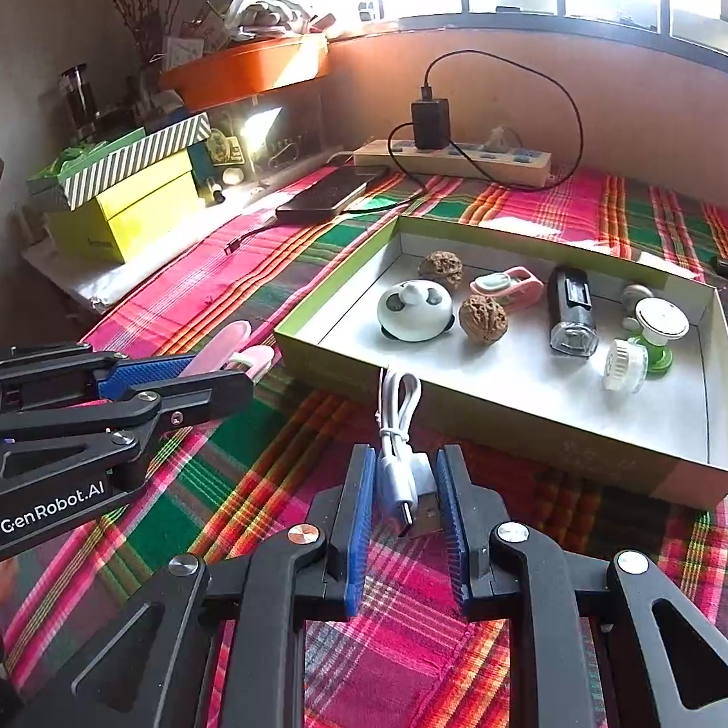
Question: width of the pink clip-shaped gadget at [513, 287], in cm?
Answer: ~2.6 centimeters

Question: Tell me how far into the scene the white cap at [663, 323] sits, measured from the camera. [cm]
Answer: ~18.3 centimeters

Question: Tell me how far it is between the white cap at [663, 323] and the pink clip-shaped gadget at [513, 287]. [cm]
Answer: ~9.4 centimeters

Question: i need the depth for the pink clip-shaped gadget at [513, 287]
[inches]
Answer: ~9.2 inches

